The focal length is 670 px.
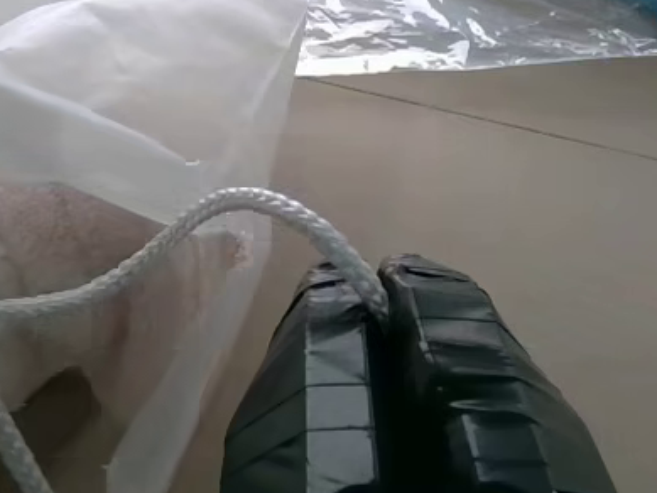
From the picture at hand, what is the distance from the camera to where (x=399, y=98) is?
20.2 cm

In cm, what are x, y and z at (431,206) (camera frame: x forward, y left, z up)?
(17.7, -2.7, 1.1)

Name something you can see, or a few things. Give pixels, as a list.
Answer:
- white cord (240, 200)

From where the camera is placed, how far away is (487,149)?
0.632ft

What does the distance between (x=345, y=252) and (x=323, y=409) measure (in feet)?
0.068

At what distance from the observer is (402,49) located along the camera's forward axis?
0.706 ft

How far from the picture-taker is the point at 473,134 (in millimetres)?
196

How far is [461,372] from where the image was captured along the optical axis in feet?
0.214

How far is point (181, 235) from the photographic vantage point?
84 mm

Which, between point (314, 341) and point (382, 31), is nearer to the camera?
point (314, 341)

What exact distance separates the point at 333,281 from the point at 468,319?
0.057 ft

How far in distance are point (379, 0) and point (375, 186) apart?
0.084m

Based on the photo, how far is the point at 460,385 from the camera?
6.4 centimetres

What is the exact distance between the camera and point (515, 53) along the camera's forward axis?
0.220 meters

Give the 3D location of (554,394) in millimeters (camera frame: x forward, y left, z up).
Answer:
(68, -22, -15)

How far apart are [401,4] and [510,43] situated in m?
0.039
